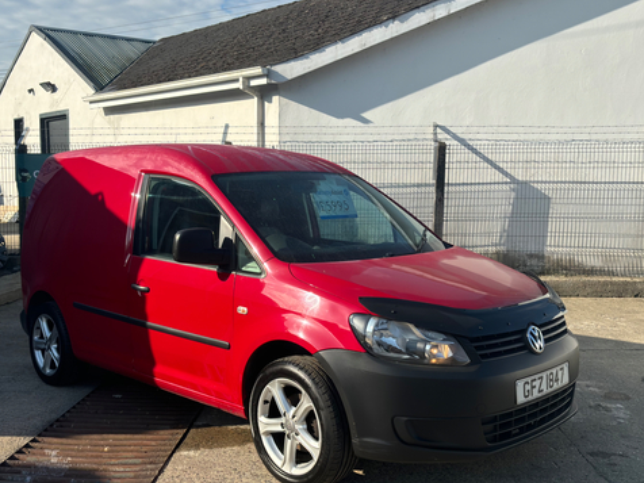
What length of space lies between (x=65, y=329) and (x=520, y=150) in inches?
314

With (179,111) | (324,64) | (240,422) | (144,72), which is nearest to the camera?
(240,422)

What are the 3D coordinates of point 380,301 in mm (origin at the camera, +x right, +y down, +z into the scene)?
(284, 289, 3326)

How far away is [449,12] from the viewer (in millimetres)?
10650

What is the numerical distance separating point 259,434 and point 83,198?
2354 mm

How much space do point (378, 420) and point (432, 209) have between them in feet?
22.9

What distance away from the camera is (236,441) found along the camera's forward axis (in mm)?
4160

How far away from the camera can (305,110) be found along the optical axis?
1068cm

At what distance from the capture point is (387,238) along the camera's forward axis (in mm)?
4405

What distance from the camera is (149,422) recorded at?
176 inches

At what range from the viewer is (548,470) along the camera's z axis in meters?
3.83

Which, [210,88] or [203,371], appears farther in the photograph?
[210,88]

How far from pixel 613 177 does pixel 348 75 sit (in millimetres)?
4294

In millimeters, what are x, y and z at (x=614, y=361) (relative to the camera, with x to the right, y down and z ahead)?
(2589, 1068, 6164)

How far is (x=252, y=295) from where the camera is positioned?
366 cm

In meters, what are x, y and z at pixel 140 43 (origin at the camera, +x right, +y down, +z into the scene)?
(-5.16, -5.59, 19.35)

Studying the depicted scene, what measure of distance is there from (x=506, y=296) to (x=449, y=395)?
720mm

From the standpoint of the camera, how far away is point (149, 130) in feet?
42.8

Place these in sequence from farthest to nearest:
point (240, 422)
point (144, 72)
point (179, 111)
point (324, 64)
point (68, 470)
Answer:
point (144, 72) → point (179, 111) → point (324, 64) → point (240, 422) → point (68, 470)

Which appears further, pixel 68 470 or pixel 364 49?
pixel 364 49

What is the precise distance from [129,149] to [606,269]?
769 centimetres

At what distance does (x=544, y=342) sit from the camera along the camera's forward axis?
3.61 metres

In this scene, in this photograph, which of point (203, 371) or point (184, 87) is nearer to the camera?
point (203, 371)
